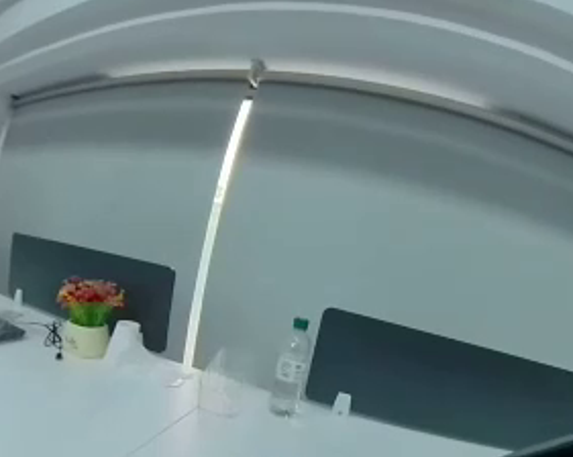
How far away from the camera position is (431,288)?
88.3 cm

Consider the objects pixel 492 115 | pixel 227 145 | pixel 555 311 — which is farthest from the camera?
pixel 227 145

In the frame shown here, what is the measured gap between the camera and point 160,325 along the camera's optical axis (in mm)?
786

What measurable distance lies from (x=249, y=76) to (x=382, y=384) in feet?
3.786

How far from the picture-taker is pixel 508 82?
84.3cm

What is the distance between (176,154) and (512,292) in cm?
131.0

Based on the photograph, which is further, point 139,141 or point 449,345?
point 139,141

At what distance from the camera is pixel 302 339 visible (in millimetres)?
608

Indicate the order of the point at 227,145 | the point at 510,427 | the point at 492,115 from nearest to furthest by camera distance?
the point at 510,427, the point at 492,115, the point at 227,145

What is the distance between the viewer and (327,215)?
3.388 ft

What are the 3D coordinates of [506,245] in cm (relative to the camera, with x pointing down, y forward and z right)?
(1.4, 84.0, 68.9)

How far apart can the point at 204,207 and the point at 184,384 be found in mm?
673

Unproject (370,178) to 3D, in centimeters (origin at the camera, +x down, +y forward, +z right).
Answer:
(-17.0, 101.7, 26.5)

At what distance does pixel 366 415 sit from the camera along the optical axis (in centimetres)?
60.4

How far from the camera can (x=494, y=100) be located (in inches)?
36.40

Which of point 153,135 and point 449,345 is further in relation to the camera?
point 153,135

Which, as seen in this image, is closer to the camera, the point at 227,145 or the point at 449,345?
the point at 449,345

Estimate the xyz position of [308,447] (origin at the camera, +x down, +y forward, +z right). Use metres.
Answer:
(0.388, 0.460, 0.026)

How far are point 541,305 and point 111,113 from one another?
190.7 cm

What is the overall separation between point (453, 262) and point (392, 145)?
0.433 m

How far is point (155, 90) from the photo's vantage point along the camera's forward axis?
1.376m

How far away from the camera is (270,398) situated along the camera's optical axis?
23.43 inches

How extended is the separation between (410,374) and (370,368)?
0.317 feet
